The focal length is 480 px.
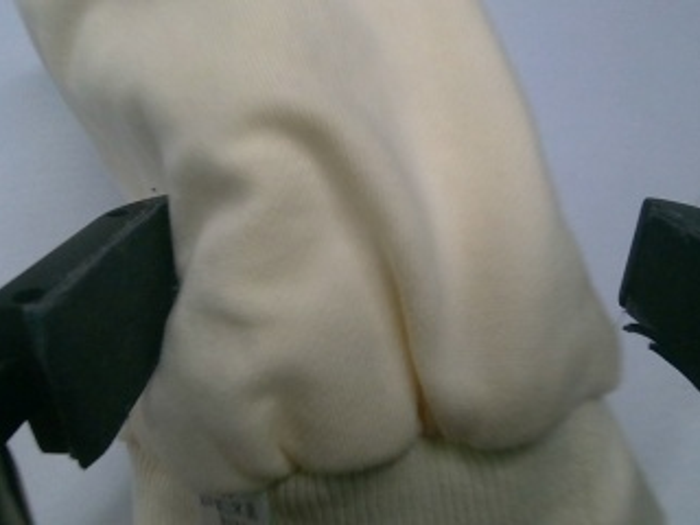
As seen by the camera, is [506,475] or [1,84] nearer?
[506,475]

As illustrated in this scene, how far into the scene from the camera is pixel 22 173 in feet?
0.47

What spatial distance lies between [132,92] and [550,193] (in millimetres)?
67

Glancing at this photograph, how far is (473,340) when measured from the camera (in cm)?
6.4

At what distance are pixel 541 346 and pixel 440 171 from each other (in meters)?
0.03

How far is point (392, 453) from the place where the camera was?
0.07 metres

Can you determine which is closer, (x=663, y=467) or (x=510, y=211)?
(x=510, y=211)

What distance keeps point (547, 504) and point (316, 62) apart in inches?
2.85

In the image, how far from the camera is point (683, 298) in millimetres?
77

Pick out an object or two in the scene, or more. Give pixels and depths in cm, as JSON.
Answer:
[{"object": "cream garment", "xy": [370, 272], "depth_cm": 6.5}]

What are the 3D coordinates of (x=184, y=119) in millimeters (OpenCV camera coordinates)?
(-22, -19, 65)

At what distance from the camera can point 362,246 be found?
66 mm

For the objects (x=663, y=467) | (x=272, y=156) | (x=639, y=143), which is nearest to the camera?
(x=272, y=156)

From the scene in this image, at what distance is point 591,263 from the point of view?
0.16 meters

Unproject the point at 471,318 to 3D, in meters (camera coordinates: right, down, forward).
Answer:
(0.017, 0.008, 0.064)

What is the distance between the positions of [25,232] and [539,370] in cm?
14.2

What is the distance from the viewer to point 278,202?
0.06 m

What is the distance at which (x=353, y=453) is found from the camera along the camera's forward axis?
0.06 meters
